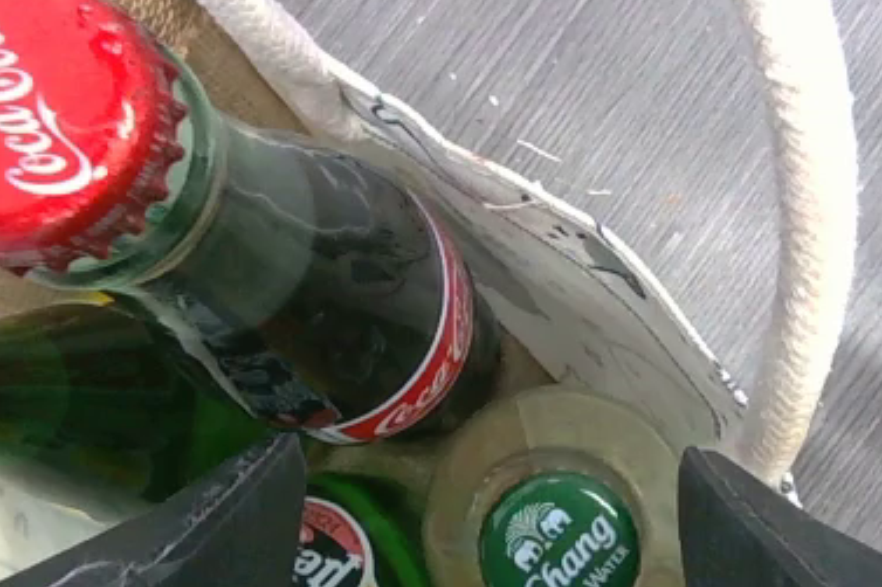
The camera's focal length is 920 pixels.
- For alignment with the red-capped Coca-Cola bottle at pixel (x=45, y=136), would you move the gripper left or right?
(1) right
(2) left
- 2
- Give the depth of the green-capped bottle at pixel (x=550, y=527) relative to the camera.
(1) 323 millimeters
(2) 151 millimeters
(3) 691 millimeters
- 2
- Sideways move to line up with the green-capped bottle at pixel (x=550, y=527), please. (Unit: mm) A rough figure will do.
- Right 10 millimeters.
